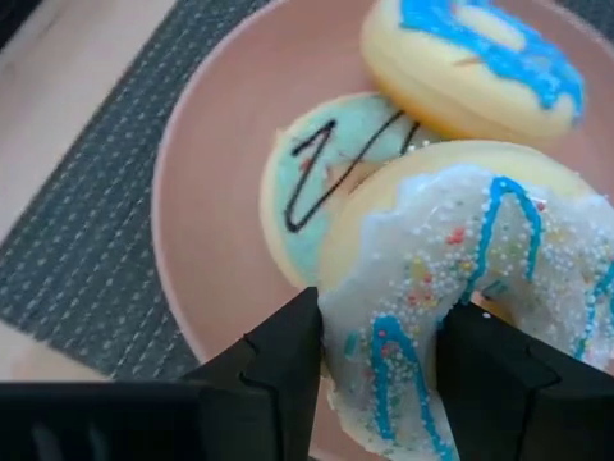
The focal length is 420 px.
Question: Could you tell me how far apart the blue-iced donut near <472, 64> and the pale blue donut near <321, 172> really are? No need to be exact. Spell it out.
Answer: Six centimetres

Question: the camera and the blue-iced donut near <472, 64> less than 5 centimetres apart?
Answer: No

Question: Say whether the pale blue donut near <321, 172> is located less than 27 centimetres from the camera that shot this.
Answer: Yes

Question: How much further away from here is the spot at pixel <453, 118> than the spot at pixel <563, 183>? No need to be exact. Spell it out.
Answer: Five centimetres

Question: I want to know how far the spot at pixel <477, 377> is from the spot at pixel <563, 183>. No need to be exact. Spell it out.
Answer: Four centimetres

Question: Using depth, how far is the spot at pixel <430, 168> from the spot at pixel <453, 118>? No need to be exact. Spell it out.
Answer: Five centimetres

